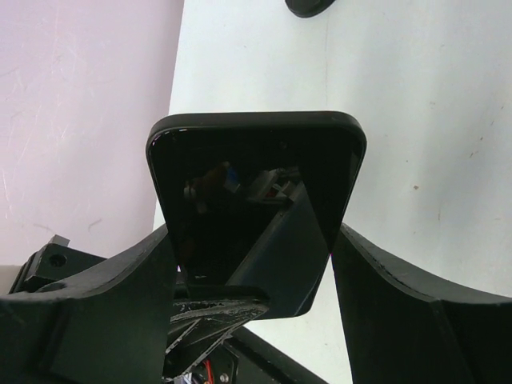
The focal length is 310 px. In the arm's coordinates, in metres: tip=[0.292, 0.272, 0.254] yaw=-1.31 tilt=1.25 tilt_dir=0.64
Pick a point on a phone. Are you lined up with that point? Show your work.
Phone: at (254, 186)
Going straight down, the gripper lands at: (257, 229)
Offset right in the image ≈ 0.026 m
Offset up in the image ≈ 0.014 m
Image right, in the arm's axes = (cos(yaw), sin(yaw)) = (cos(-1.31), sin(-1.31)) = (0.258, -0.966)
Image up, in the arm's axes = (-sin(yaw), cos(yaw)) = (0.966, 0.258)
Move = offset right × image right + offset up × image up = 0.026 × (0.258, -0.966) + 0.014 × (0.966, 0.258) = (0.020, -0.022) m
Target = tip + move = (0.292, 0.272) + (0.020, -0.022) = (0.312, 0.250) m
Distance to move = √(0.020² + (-0.022)²) = 0.030 m
Lined up (within 0.02 m)? 0.030 ≥ 0.02, so no
